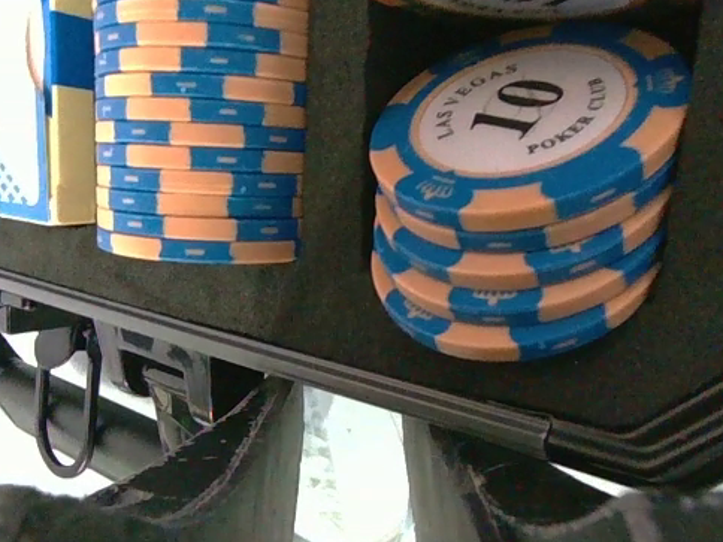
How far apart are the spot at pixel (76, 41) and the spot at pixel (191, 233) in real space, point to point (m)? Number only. 0.053
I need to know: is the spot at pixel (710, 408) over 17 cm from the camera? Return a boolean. False
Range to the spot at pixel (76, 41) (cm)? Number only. 11.9
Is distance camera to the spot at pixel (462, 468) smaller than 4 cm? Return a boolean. False
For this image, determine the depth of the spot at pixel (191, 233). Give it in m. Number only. 0.093
